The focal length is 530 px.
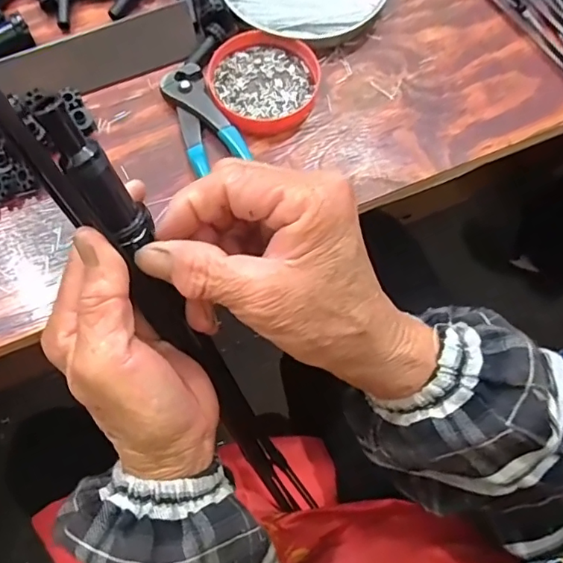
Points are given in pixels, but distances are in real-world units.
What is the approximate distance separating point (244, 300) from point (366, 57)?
11.46 inches

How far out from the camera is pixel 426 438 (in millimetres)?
254

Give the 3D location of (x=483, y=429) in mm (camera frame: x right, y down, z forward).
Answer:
(89, 67, 241)

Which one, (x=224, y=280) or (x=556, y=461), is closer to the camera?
(x=224, y=280)

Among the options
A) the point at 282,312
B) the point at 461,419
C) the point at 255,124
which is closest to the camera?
the point at 282,312

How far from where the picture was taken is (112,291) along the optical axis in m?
0.219

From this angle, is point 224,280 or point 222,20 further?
point 222,20

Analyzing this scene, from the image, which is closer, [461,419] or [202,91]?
[461,419]

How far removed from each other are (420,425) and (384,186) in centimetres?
19.0

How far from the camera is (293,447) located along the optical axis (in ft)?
1.867

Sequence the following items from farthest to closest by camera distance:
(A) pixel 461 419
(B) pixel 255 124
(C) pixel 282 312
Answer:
(B) pixel 255 124 > (A) pixel 461 419 > (C) pixel 282 312

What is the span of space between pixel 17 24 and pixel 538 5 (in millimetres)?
406

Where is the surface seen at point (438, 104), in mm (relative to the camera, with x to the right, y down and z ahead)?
(114, -130, 418)

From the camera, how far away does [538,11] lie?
1.503 ft

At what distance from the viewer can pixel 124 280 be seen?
0.734 ft

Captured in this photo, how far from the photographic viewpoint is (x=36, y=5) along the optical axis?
0.432 m

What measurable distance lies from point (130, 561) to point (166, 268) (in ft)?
0.423

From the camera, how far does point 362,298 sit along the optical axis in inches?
8.91

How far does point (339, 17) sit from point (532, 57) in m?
0.151

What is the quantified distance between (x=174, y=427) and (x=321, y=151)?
0.244 meters

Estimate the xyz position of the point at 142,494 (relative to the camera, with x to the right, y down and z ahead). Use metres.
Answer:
(-0.065, 0.099, 0.235)

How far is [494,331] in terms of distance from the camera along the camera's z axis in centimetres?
26.3

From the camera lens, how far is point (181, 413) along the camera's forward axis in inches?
9.22
